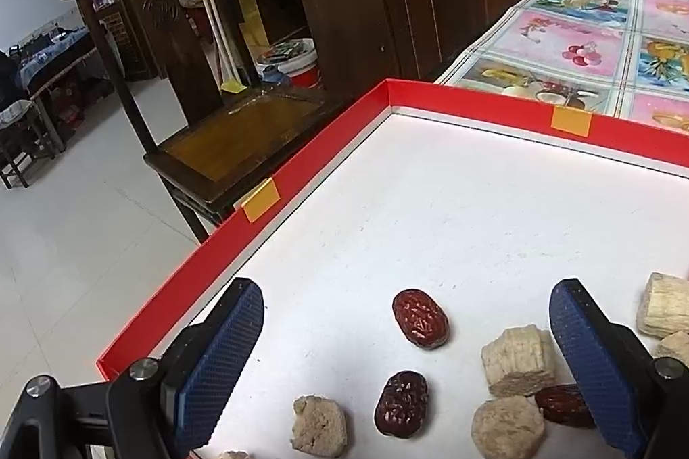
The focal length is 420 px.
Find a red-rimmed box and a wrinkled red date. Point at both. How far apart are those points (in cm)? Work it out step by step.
Red-rimmed box: at (615, 140), depth ≈ 23.3 cm
Wrinkled red date: at (424, 323), depth ≈ 15.6 cm
Offset across the image ≈ 14.4 cm
Depth offset = 23.3 − 15.6 = 7.7 cm
Total distance = √(offset across the image² + depth offset²) = √(14.4² + 7.7²) = 16.3 cm
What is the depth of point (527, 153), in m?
0.254
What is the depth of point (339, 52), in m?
1.656
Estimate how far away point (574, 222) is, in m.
0.205
